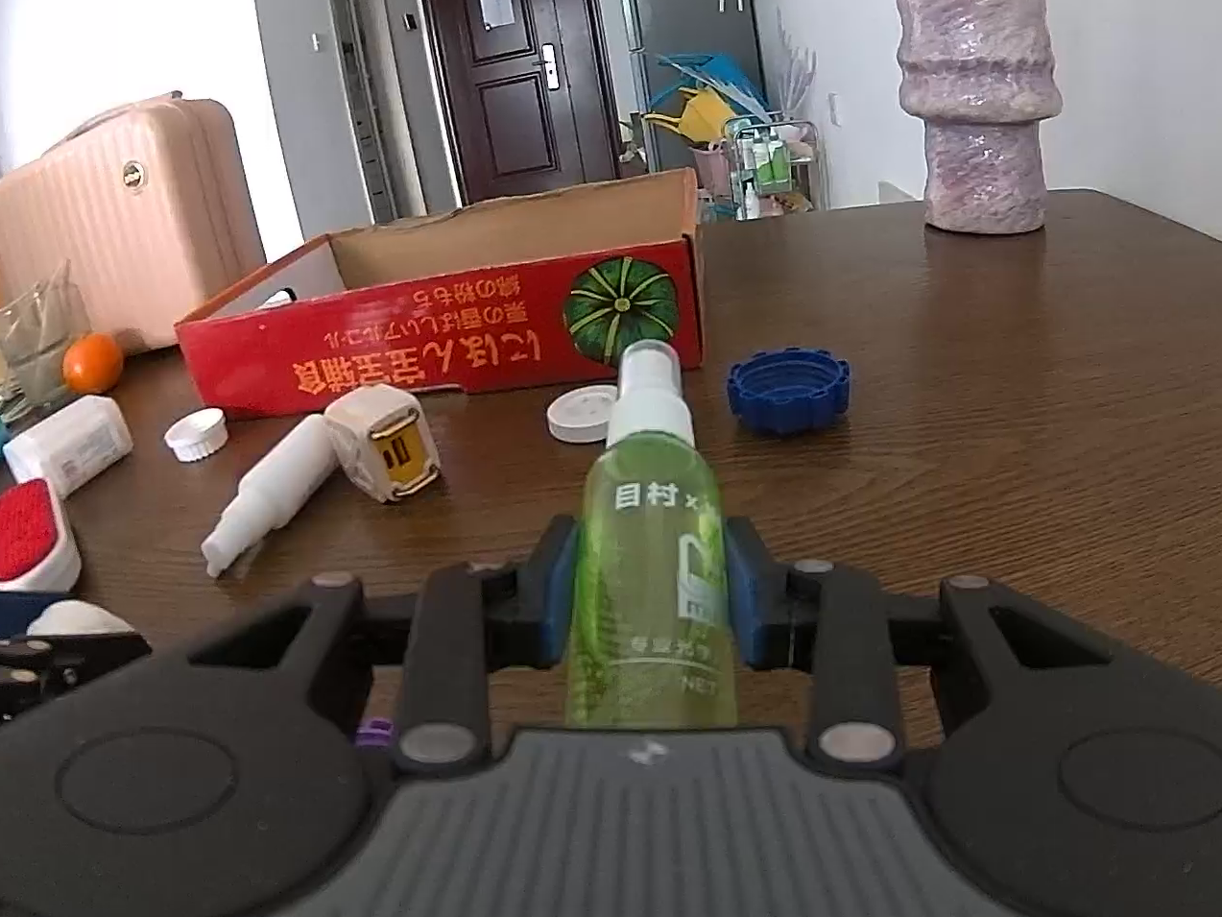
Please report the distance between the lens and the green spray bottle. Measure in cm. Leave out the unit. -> 10.8
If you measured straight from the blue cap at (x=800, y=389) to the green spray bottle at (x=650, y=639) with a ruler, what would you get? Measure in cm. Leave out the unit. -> 20.2
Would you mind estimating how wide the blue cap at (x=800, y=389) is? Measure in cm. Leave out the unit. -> 5.1
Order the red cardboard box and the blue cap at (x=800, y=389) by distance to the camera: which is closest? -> blue cap
